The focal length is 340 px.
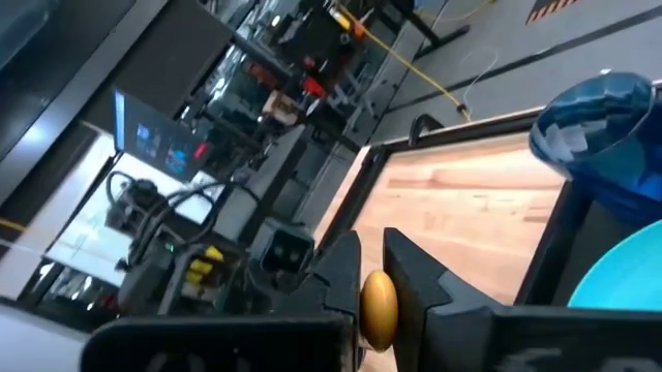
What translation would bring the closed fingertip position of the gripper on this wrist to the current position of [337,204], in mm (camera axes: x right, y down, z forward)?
(-10, 25, 768)

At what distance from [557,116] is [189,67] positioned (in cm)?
380.4

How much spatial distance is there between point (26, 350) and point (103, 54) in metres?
2.73

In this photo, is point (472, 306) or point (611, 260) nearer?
point (472, 306)

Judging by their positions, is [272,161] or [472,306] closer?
[472,306]

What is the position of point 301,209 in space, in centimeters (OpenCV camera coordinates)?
(-41.4, 25.0, 387.4)

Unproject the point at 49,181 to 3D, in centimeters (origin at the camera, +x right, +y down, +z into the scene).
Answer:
(-271.6, -5.9, 311.7)

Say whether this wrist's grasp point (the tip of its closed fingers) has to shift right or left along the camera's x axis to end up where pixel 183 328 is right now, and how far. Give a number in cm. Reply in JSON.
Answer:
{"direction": "left", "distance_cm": 2.6}

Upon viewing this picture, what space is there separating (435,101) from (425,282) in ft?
9.75

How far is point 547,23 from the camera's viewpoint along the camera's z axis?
2.13 m

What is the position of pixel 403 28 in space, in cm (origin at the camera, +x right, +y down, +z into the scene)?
(87.0, -208.8, 437.2)

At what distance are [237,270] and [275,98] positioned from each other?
9.306 ft

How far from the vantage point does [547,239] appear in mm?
342

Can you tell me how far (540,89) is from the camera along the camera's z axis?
1864mm

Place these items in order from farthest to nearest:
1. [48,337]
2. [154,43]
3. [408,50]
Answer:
[408,50]
[154,43]
[48,337]

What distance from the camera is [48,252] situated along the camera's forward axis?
3024 millimetres

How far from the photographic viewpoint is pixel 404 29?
4354mm

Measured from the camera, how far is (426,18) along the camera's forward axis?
4085 millimetres

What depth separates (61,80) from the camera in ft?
10.13

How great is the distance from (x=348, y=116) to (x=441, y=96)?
1280 mm

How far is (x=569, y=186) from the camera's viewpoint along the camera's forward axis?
13.91 inches

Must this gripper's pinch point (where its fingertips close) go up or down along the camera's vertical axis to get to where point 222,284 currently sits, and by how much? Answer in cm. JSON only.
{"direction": "down", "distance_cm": 5.9}

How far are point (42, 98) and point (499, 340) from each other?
13.588ft

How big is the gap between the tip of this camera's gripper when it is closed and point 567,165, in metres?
0.24

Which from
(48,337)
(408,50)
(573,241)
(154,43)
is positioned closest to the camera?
(573,241)

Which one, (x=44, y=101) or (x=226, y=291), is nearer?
(x=226, y=291)

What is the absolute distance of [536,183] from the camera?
420mm
